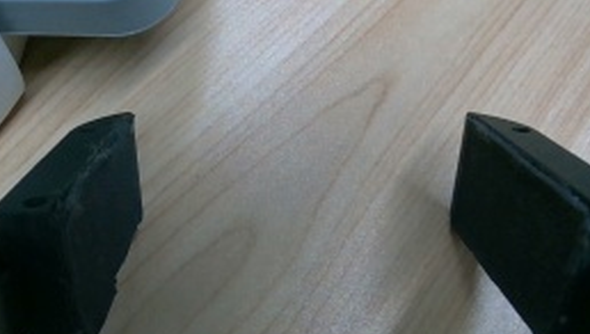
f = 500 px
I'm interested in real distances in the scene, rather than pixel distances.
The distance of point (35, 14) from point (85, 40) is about 0.031 meters.
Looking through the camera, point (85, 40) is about 0.123 meters away.
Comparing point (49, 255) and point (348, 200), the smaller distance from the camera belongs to point (49, 255).
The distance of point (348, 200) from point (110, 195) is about 0.051 meters.
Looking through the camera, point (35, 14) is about 0.092 meters away.
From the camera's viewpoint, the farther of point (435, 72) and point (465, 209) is point (435, 72).
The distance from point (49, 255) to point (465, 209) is 0.069 meters.
